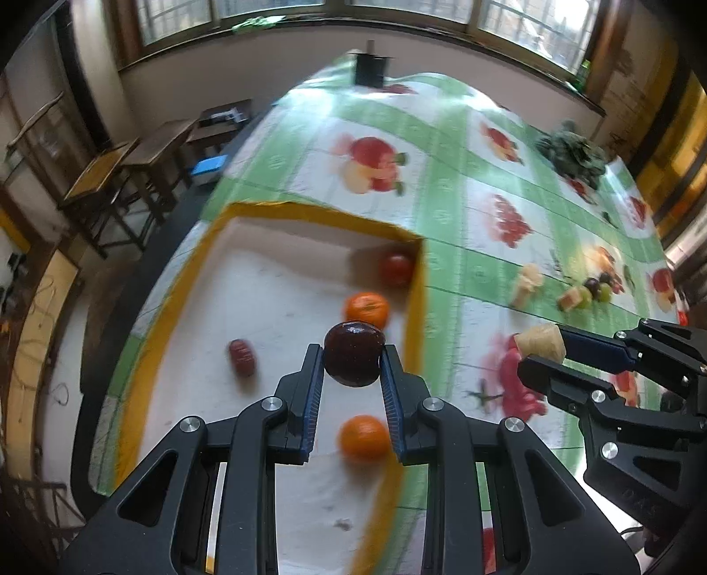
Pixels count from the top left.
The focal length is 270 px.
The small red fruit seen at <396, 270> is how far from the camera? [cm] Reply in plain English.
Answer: 22.4cm or so.
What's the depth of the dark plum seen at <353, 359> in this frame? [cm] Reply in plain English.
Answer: It's roughly 11.2cm from the lens.
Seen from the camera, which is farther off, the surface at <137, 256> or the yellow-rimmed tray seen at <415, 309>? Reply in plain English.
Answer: Probably the surface at <137, 256>.
